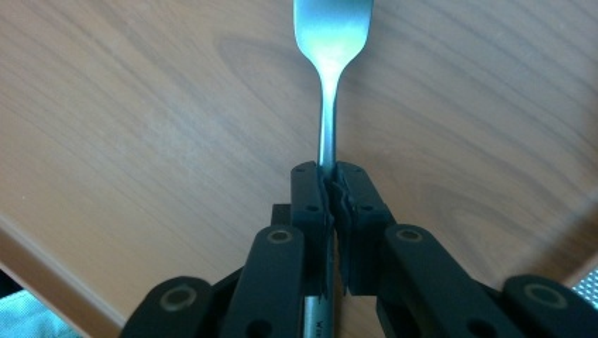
In the real scene, the spot at (x=398, y=169) and the spot at (x=531, y=57) are separated by 56 mm, point to point.
In the real scene, the spot at (x=202, y=152) and the spot at (x=327, y=95) are separated by 64 mm, point to point.
In the real scene, the spot at (x=271, y=35) and the spot at (x=343, y=162) are separated by 57 mm, point to point.
With the spot at (x=327, y=95) set to zero depth, the spot at (x=398, y=169) sits at 22 mm.
In camera coordinates, the spot at (x=531, y=57) has a depth of 101 mm.
